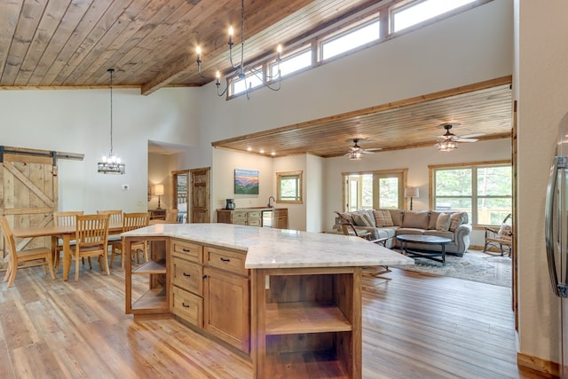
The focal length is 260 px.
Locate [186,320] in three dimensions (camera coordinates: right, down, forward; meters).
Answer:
(-0.90, 1.21, 2.44)

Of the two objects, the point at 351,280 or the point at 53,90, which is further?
the point at 53,90

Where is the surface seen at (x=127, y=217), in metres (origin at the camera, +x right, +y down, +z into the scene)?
(-2.62, 0.47, 4.41)

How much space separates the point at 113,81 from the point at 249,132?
9.63 feet

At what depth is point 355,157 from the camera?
5797 millimetres

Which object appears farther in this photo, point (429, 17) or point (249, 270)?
point (429, 17)

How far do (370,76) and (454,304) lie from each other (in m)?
3.39

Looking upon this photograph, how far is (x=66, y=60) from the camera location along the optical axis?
3.89 meters

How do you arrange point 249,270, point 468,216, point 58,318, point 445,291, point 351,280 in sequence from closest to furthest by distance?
point 351,280 → point 249,270 → point 58,318 → point 445,291 → point 468,216

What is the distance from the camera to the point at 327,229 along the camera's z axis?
346 inches

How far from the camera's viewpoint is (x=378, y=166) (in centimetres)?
784

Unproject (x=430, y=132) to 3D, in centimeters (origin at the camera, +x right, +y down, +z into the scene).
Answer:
(320, -124, 573)

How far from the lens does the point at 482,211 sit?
6391 millimetres

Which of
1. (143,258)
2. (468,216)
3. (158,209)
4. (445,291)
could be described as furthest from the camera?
(158,209)

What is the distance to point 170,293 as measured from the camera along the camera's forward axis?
8.45 ft

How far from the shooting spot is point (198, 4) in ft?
10.0

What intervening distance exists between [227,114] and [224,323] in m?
5.50

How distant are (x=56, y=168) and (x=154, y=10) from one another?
3.81 meters

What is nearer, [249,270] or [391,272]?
[249,270]

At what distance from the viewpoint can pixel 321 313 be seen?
5.45ft

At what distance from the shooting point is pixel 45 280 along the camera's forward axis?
153 inches

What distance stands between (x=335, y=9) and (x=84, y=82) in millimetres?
4907

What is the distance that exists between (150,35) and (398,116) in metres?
3.97
